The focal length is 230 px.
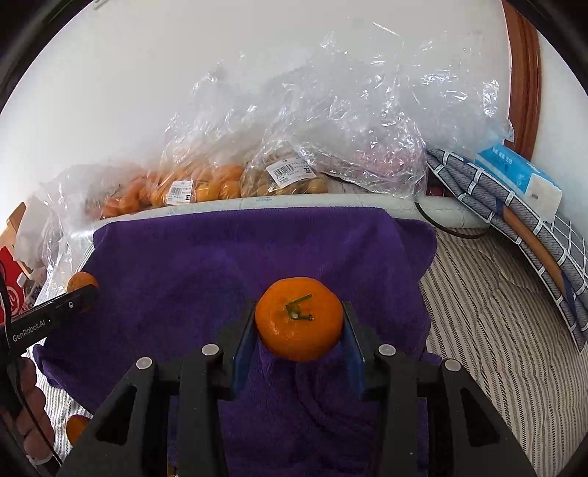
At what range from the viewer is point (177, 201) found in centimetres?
27.9

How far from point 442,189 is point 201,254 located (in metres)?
0.28

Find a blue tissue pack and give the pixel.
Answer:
(515, 172)

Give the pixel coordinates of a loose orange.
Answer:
(75,427)

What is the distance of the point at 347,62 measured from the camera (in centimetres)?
18.7

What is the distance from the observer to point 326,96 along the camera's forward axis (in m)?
0.24

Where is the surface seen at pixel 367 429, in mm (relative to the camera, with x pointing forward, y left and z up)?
(94, -39, -102)

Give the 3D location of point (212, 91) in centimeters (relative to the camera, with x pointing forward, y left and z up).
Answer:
(25.9, 12.9, 23.6)

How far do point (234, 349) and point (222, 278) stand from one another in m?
0.12

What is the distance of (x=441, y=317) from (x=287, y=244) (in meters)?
0.15

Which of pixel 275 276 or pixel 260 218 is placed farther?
pixel 260 218

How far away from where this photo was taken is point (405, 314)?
12.5 cm

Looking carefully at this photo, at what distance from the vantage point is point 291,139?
248 mm

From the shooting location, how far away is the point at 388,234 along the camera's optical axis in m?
0.17

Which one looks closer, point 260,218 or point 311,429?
point 311,429

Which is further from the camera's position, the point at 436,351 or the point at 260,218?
the point at 260,218

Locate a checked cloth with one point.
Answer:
[515,205]

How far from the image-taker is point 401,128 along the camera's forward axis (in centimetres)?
18.5

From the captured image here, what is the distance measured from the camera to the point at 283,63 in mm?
240
